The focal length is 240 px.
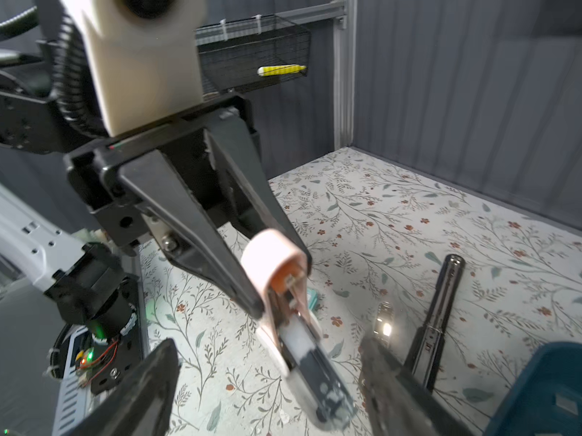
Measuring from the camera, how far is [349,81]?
2.622 feet

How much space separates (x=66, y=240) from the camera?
1.040 feet

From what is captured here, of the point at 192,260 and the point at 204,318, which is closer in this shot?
the point at 192,260

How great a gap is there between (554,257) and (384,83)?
52.6 centimetres

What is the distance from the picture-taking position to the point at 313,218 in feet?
1.92

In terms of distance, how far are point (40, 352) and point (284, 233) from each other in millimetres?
555

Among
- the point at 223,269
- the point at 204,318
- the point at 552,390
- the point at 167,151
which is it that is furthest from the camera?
the point at 204,318

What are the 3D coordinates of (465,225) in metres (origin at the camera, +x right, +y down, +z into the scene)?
(0.340, 0.012, 0.514)

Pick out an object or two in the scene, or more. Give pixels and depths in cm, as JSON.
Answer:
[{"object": "small pale pink stapler", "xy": [274, 270], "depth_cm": 8.5}]

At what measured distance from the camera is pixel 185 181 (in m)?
0.13

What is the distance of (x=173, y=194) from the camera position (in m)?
0.10

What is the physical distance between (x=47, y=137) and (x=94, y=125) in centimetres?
8.5

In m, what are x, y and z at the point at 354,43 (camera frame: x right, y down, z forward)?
(0.185, -0.489, 0.738)

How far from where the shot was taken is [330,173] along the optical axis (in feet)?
2.43

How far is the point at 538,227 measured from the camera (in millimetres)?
489

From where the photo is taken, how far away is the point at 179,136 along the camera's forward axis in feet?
0.37

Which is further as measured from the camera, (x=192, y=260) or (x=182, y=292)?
(x=182, y=292)

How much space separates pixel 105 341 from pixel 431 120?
81.8 centimetres
